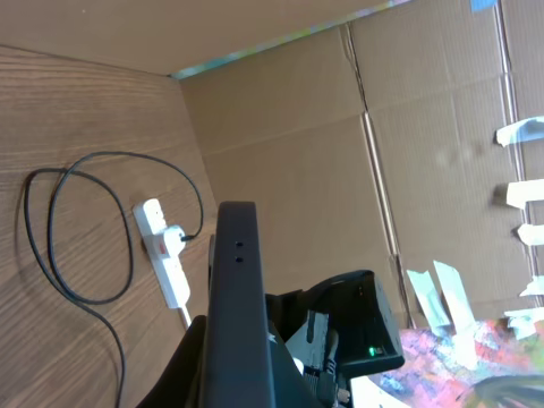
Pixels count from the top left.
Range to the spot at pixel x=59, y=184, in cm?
47.0 centimetres

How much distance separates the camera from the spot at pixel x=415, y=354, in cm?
106.0 centimetres

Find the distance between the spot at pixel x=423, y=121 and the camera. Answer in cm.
90.5 centimetres

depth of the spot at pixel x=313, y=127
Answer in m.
0.938 metres

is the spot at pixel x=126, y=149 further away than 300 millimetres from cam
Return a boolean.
True

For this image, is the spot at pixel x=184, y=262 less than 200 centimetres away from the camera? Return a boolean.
True

